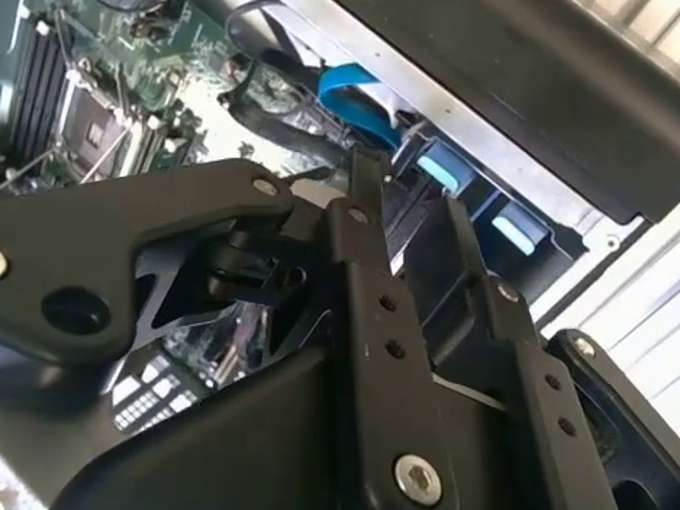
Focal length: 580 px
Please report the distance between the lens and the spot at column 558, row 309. 17.8 cm.
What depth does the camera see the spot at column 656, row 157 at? 14.6 cm.
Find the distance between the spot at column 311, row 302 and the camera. 11.0 cm.
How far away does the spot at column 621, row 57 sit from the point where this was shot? 14.7 cm.
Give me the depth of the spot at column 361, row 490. 6.3 cm.
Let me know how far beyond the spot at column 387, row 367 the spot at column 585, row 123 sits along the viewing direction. 7.1 cm.
